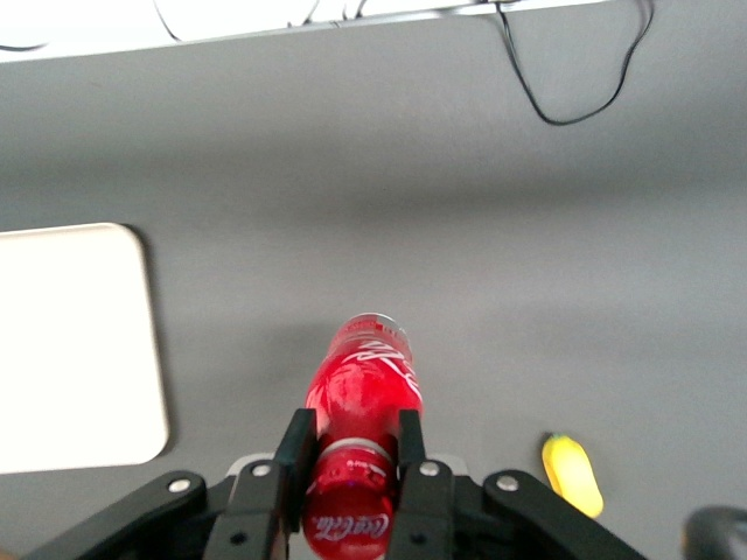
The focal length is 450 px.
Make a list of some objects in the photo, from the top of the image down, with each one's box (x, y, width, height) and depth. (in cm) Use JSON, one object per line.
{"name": "white rectangular tray", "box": [0, 223, 168, 251], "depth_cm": 49.5}
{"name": "yellow plastic object", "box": [542, 434, 61, 84], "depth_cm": 44.8}

